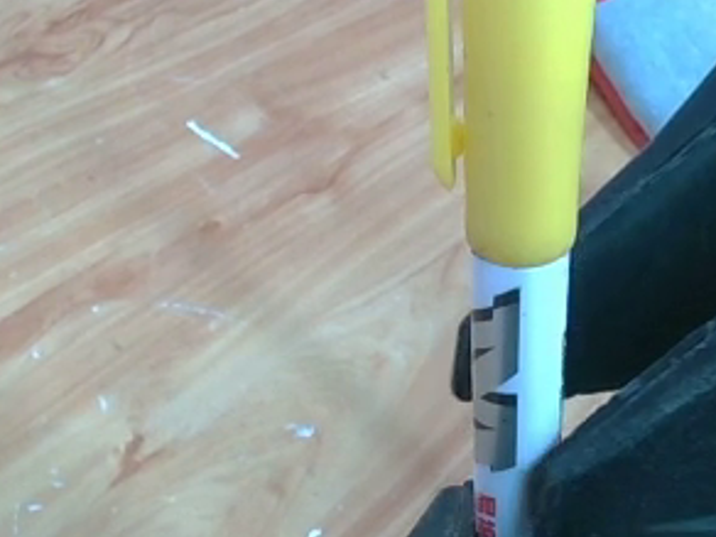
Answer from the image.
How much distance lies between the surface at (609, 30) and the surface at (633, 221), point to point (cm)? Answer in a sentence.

The estimated distance from the surface at (633, 221) to the surface at (609, 30) is 45cm.

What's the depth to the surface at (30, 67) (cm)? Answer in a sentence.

The range from the camera to the surface at (30, 67) is 44cm.

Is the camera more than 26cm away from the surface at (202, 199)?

yes

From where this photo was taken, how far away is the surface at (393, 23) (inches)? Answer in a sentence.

The range from the camera to the surface at (393, 23) is 21in.

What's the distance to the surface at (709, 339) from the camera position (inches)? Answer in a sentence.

From where the picture was taken, the surface at (709, 339) is about 4in away.

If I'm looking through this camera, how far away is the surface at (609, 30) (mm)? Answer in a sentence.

From the lens, the surface at (609, 30) is about 546mm away.

